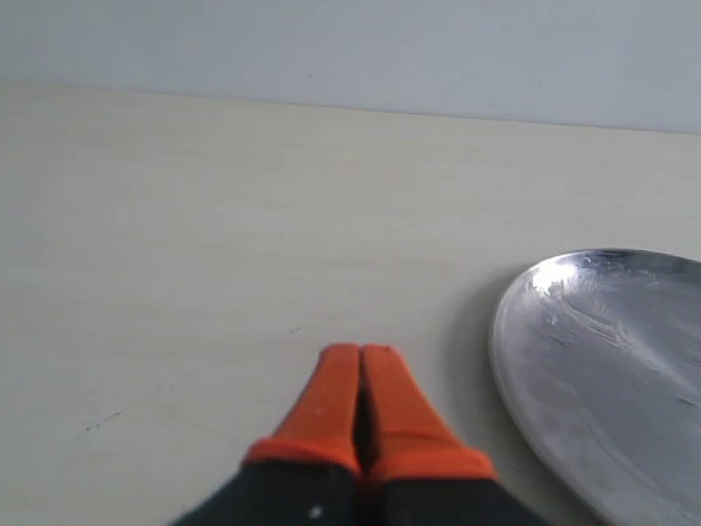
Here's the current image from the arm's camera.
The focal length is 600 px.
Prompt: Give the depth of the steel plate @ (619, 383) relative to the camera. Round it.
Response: It's 34 cm away.

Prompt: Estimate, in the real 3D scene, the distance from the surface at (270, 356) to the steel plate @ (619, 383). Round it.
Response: Approximately 20 cm.

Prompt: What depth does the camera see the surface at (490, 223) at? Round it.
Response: About 48 cm.

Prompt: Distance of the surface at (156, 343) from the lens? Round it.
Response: Maybe 35 cm.

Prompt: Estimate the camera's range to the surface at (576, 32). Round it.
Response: Approximately 59 cm.

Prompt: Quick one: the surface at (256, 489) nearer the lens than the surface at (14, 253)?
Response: Yes.

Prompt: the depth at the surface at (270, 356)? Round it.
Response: The camera is 35 cm from the surface at (270, 356).

